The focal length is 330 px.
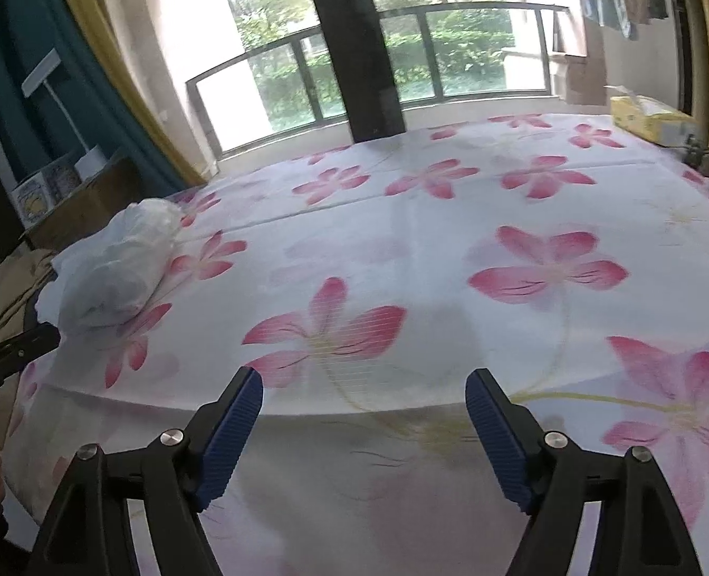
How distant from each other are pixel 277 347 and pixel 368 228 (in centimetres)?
13.6

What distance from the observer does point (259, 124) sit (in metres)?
1.863

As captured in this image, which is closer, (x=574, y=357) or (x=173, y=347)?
(x=574, y=357)

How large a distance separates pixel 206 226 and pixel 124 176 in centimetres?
32.0

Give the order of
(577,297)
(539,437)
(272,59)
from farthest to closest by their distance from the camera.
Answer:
(272,59), (577,297), (539,437)

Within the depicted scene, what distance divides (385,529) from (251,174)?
54.8cm

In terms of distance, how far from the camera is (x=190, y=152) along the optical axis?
5.873 feet

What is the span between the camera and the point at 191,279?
1.011 ft

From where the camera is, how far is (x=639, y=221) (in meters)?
0.184

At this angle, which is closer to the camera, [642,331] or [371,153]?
[642,331]

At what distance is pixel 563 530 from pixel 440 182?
31.9 centimetres

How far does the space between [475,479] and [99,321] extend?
15.08 inches

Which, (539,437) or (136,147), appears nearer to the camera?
(539,437)

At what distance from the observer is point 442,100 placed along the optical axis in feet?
5.444

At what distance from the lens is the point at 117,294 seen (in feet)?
0.886

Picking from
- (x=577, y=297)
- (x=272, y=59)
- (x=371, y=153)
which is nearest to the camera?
(x=577, y=297)

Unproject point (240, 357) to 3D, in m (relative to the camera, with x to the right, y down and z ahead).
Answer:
(-0.076, 0.046, 0.206)

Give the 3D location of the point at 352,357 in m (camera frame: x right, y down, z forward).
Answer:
(-0.001, 0.039, 0.181)

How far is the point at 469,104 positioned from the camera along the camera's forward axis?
1.598 m

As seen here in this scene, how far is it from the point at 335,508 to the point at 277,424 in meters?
0.058

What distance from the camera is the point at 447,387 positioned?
0.484 ft

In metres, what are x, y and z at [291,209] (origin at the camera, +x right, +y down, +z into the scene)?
(-0.073, -0.091, 0.364)

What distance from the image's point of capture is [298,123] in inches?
72.79
